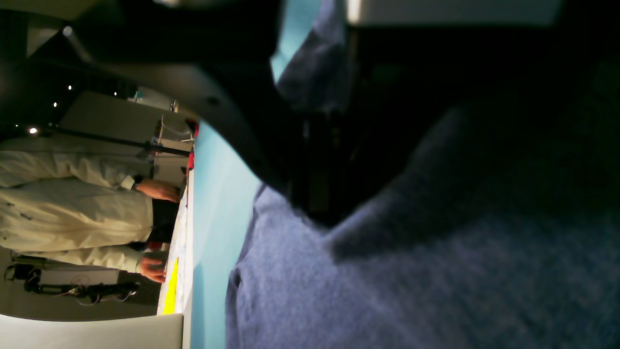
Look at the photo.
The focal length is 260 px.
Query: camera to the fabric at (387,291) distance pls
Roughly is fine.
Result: It's about 0.11 meters away.
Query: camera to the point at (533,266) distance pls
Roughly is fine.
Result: It's about 0.08 meters away.
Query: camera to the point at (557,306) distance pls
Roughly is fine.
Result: It's about 0.07 meters away.
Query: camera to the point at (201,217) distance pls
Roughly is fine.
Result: It's about 0.57 meters away.
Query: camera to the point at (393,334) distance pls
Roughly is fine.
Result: It's about 0.11 meters away.
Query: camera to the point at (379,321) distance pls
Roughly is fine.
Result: It's about 0.11 meters away.
